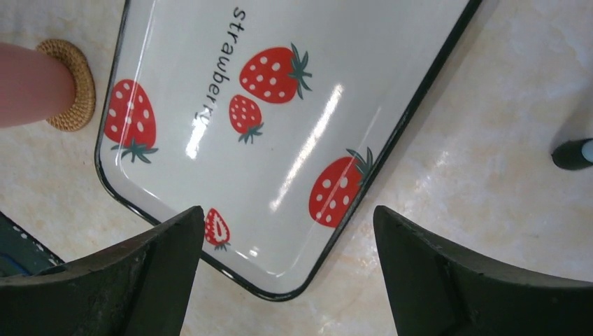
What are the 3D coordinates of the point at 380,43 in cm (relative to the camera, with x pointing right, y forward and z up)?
(6.2, 22.4, 9.4)

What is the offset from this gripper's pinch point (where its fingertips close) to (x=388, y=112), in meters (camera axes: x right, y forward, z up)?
(0.075, 0.084, 0.065)

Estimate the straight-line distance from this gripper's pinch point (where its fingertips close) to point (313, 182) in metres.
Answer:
0.120

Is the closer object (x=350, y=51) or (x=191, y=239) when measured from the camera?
(x=191, y=239)

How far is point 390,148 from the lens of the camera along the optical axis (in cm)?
22.8

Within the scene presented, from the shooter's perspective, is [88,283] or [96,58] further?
[96,58]

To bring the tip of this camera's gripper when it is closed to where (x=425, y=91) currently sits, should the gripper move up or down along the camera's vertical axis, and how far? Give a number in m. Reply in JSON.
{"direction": "up", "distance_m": 0.076}

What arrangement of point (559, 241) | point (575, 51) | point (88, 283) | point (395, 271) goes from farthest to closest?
1. point (559, 241)
2. point (575, 51)
3. point (395, 271)
4. point (88, 283)

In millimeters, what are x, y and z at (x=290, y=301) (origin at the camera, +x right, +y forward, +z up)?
(-6, 309, -135)

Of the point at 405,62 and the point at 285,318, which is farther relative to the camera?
the point at 285,318

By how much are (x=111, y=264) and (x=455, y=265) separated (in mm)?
89

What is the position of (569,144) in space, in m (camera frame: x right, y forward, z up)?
(0.177, 0.193, 0.017)

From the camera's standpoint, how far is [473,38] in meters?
0.207

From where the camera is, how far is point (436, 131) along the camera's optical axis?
0.750 feet

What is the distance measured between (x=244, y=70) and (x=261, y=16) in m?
0.045

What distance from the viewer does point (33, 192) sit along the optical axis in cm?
40.3

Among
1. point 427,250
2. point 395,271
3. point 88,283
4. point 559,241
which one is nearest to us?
point 88,283

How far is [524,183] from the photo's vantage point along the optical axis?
0.218m

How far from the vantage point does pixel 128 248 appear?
0.091 meters

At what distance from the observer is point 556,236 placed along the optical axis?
219 mm

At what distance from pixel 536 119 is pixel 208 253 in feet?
1.000

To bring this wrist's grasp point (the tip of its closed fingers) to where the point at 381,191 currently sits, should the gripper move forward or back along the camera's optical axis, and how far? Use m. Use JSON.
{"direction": "forward", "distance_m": 0.104}

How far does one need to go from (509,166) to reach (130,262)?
244 millimetres

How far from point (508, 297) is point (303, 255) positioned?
0.781ft

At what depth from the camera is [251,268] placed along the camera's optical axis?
0.308 m

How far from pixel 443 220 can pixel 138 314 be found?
227 millimetres

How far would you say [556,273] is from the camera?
0.738 feet
